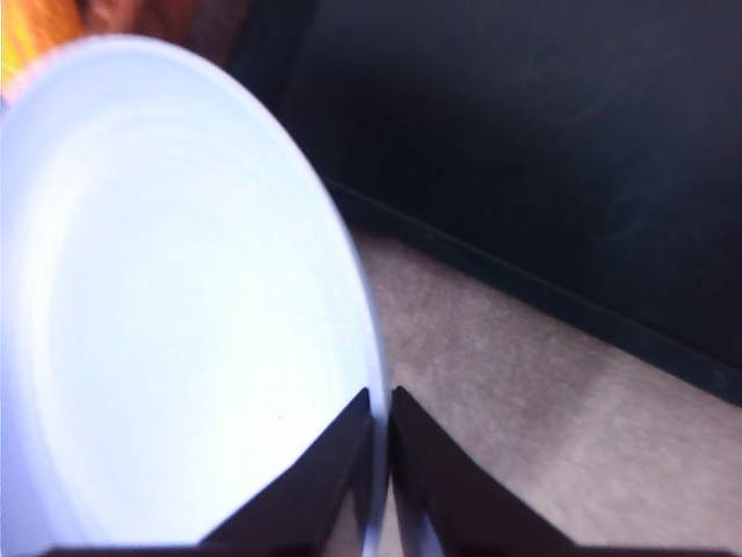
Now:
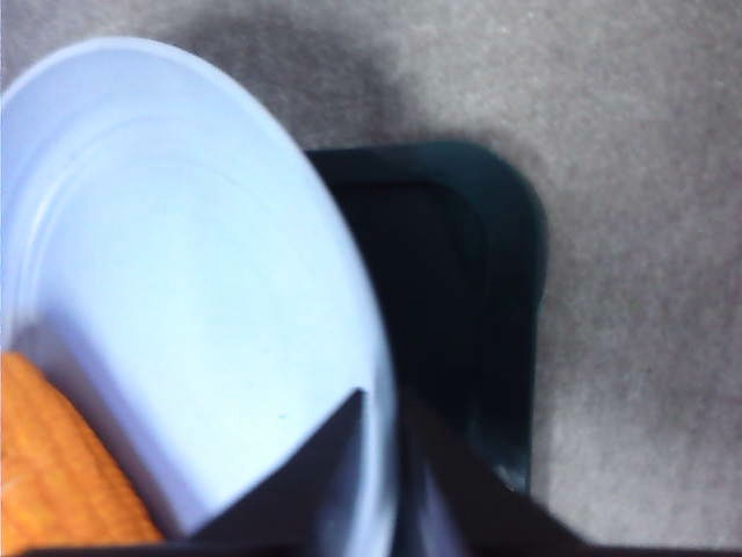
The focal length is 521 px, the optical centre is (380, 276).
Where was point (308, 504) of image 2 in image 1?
on the gripper
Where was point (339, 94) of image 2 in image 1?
out of view
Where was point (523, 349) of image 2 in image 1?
out of view
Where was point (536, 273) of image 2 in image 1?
out of view
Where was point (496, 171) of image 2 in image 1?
out of view
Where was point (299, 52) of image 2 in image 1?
out of view
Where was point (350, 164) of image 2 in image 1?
out of view
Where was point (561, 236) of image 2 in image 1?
out of view
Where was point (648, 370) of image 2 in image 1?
out of view
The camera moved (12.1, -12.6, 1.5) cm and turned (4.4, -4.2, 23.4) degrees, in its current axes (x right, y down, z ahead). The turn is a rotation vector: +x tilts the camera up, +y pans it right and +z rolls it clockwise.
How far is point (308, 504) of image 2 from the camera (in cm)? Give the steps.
Match in image 1: it moves with the camera, so can't triangulate
Depth by eye: about 7.4 cm
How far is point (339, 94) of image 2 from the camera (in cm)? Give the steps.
Match in image 1: out of view, so can't triangulate
Depth by eye: about 15.1 cm
